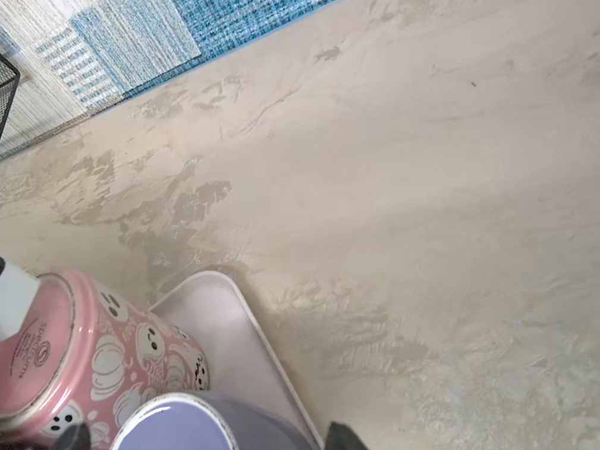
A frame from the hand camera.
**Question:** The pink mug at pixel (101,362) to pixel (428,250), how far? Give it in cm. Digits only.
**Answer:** 20.0

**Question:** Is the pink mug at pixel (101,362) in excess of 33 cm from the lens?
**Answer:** No.

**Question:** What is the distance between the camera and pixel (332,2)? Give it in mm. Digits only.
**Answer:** 436

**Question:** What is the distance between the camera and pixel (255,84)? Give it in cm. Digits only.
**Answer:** 41.0

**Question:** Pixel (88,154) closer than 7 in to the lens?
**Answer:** No.

